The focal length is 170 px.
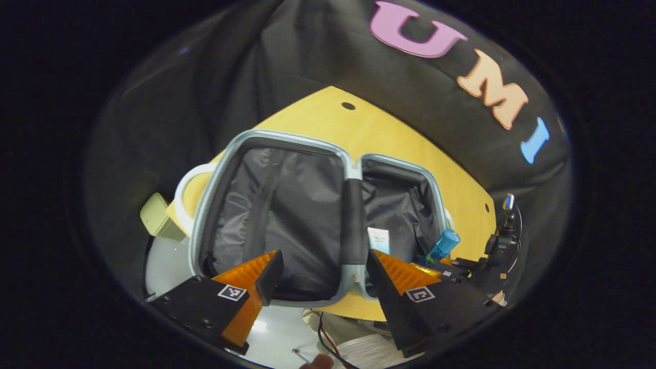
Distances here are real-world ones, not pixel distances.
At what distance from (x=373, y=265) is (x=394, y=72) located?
0.66 meters

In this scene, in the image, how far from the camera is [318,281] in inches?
7.79

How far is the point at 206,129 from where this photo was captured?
591 millimetres

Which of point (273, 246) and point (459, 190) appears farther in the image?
point (459, 190)

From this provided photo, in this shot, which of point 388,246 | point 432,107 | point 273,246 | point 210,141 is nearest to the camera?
point 273,246

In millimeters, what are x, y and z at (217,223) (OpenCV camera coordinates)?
(-167, 62, 204)

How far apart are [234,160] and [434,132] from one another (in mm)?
716

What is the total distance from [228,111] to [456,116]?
1.01 metres

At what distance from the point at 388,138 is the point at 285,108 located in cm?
35.7

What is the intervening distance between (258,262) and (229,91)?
31.83 inches

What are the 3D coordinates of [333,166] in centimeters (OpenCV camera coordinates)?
(1.1, -4.5, 30.7)

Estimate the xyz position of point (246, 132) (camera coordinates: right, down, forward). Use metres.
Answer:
(-0.152, -0.118, 0.267)

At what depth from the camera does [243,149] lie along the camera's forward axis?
272mm

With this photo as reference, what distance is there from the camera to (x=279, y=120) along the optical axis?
1.337 ft

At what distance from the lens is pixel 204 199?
18.8 centimetres

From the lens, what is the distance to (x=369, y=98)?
1.899ft

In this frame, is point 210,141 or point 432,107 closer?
point 432,107

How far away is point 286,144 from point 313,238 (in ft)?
0.66

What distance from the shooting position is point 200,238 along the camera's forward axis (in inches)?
6.60

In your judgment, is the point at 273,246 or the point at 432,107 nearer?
the point at 273,246

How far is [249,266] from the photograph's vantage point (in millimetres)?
97

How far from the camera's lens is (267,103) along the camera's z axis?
73.3cm

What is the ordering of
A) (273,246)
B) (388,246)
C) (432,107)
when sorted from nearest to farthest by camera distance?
(273,246) < (388,246) < (432,107)
